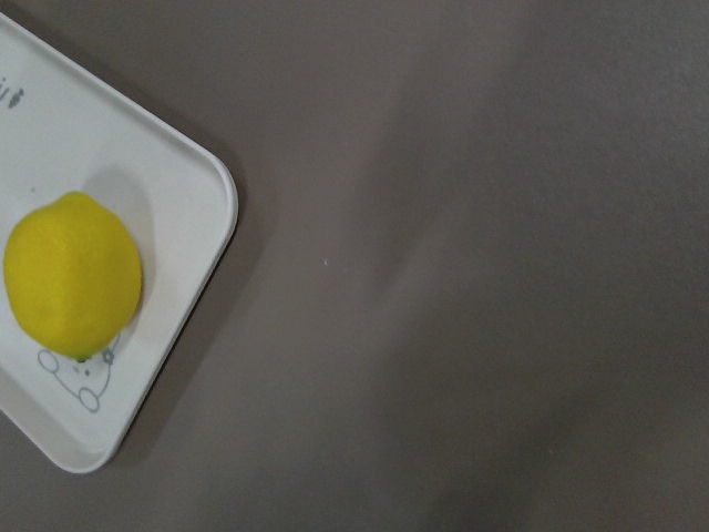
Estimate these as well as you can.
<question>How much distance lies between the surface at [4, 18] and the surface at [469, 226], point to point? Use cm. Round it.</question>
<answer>32 cm.</answer>
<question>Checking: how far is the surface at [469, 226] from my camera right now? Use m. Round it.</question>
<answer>0.25 m.</answer>
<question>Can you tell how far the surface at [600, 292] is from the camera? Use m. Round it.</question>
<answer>0.23 m.</answer>
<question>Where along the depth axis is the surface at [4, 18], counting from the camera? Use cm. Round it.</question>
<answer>33 cm.</answer>
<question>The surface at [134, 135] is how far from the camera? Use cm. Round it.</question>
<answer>31 cm.</answer>
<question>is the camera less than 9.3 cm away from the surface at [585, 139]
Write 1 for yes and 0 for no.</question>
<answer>0</answer>
